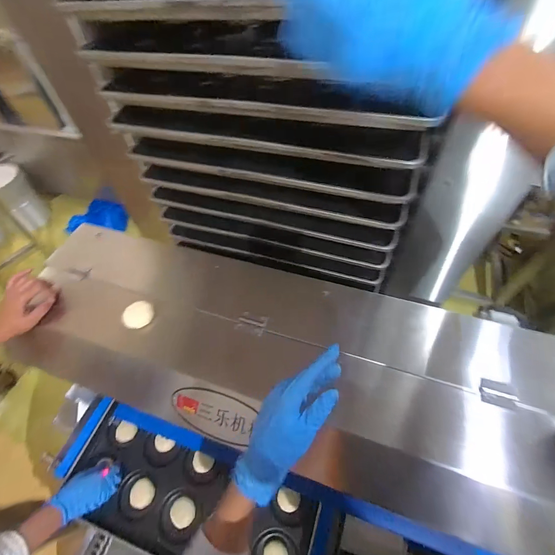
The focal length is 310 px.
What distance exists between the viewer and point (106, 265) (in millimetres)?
882

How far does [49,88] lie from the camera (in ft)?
6.671

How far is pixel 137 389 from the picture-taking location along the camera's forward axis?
88.7 centimetres

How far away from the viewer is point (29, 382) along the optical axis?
1667 millimetres

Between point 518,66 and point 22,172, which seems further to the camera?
point 22,172

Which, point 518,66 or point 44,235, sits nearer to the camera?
point 518,66

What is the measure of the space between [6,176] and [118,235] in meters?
1.736

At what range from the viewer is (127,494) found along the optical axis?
2.481ft

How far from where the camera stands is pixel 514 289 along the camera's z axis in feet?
4.901

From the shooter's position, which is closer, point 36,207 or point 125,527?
point 125,527

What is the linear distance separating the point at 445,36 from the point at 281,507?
2.798 ft

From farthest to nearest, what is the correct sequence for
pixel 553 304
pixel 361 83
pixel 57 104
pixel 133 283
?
pixel 57 104 > pixel 553 304 > pixel 133 283 > pixel 361 83

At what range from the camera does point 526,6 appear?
838 mm

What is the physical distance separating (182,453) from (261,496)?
0.534 metres

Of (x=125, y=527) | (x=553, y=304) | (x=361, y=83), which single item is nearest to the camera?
(x=361, y=83)

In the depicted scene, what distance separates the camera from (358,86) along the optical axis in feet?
0.829

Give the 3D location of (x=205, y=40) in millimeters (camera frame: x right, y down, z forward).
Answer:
(-145, -474, 624)

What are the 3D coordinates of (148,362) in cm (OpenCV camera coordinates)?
(-37.1, 24.6, 89.7)

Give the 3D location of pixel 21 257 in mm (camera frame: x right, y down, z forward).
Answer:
(-1789, -141, 2182)

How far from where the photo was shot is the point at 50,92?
2052mm

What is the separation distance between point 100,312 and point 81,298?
2.44 inches

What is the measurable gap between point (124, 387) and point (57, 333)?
9.57 inches

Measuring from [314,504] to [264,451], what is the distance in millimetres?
457
